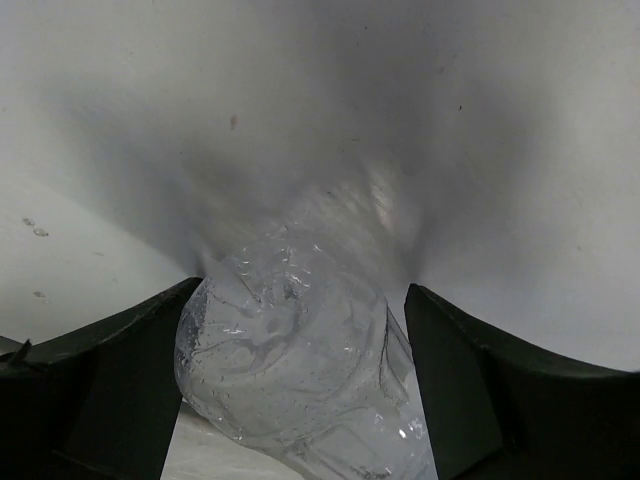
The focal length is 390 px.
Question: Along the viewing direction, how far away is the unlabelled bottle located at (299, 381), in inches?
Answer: 6.2

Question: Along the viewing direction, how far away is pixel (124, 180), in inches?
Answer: 4.6

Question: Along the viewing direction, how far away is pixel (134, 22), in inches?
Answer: 3.4

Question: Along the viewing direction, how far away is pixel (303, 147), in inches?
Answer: 4.3

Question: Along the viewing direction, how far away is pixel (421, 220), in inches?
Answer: 5.0

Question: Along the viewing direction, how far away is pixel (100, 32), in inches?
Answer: 3.5

